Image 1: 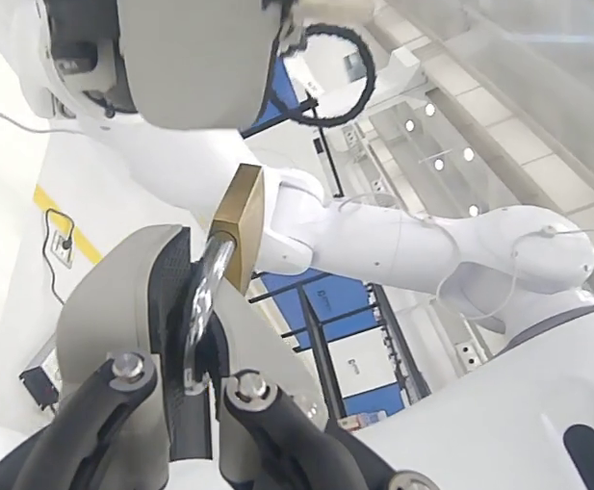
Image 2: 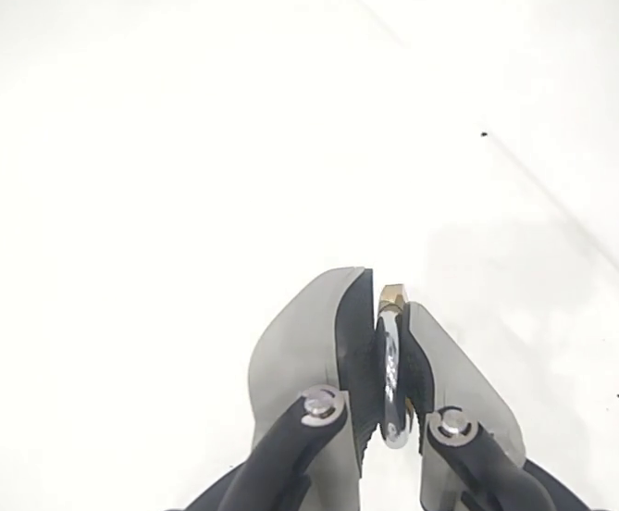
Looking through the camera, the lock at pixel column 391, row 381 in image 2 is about 3.9 inches away.
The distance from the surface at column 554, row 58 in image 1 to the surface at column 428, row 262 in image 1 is 207.9 inches.
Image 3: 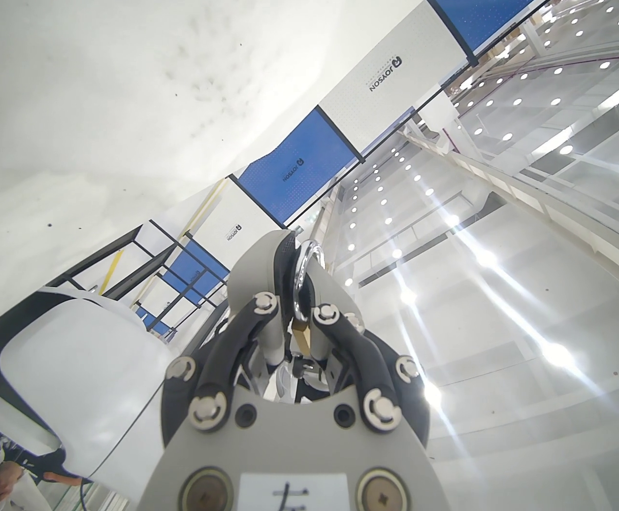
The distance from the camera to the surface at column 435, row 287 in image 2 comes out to 7.4 inches.
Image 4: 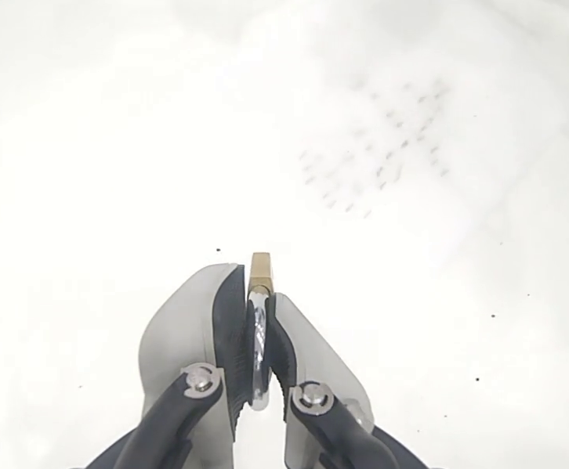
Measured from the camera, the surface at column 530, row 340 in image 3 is 255.5 inches away.
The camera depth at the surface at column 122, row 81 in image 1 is 5.6 inches.
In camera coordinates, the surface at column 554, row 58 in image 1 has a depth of 195.5 inches.
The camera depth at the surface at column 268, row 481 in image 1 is 3.4 inches.
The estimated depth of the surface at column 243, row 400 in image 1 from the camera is 3.6 inches.
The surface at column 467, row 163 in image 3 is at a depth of 356.9 inches.
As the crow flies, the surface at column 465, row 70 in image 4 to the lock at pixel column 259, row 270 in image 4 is 10.6 inches.
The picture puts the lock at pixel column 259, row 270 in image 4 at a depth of 5.3 inches.
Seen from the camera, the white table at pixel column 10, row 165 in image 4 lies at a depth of 8.6 inches.
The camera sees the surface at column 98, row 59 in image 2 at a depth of 10.0 inches.
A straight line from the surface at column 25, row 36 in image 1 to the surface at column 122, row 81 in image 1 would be 7.0 inches long.
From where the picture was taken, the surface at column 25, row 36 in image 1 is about 10.2 inches away.
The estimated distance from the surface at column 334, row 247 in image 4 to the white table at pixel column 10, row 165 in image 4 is 7.9 inches.
